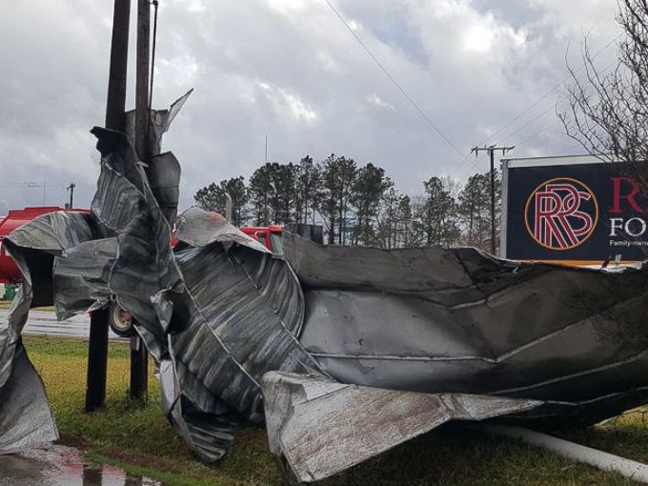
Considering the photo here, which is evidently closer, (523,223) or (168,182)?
(168,182)

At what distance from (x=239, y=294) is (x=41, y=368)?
6.45 metres

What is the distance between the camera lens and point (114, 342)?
1856 centimetres

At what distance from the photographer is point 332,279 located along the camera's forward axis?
7.86 m

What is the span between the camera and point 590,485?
663cm

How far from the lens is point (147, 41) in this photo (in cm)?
1053

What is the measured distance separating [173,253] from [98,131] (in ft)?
5.05

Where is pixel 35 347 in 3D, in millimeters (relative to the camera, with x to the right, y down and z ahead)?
(-5522, 1998, 16723)

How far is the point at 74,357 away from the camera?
15119 mm

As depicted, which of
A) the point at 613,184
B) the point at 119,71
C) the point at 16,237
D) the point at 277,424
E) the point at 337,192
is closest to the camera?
the point at 277,424

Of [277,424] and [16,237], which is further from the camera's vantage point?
[16,237]

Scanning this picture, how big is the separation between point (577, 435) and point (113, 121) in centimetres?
604

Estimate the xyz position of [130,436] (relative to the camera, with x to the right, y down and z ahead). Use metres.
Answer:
(-2.03, 2.03, 9.18)

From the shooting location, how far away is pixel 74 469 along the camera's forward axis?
7.80 m

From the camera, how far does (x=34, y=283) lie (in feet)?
29.8

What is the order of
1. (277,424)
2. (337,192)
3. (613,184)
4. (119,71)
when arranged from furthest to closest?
(337,192), (613,184), (119,71), (277,424)

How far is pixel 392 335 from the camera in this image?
7.61 m

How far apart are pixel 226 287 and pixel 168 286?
1.78 feet

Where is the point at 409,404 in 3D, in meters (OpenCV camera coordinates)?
(0.62, 1.18, 6.47)

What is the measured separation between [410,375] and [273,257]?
1708 mm

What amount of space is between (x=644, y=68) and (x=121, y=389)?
7.45m

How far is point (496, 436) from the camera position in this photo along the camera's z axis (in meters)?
7.56

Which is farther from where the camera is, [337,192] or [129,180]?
[337,192]
